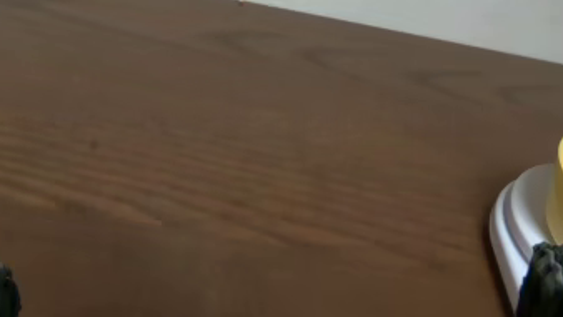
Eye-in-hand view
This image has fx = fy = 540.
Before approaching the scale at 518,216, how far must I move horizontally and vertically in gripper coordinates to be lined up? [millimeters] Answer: It's 151 mm right and 140 mm down in the gripper's frame.
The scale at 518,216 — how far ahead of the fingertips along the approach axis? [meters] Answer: 0.195 m forward.
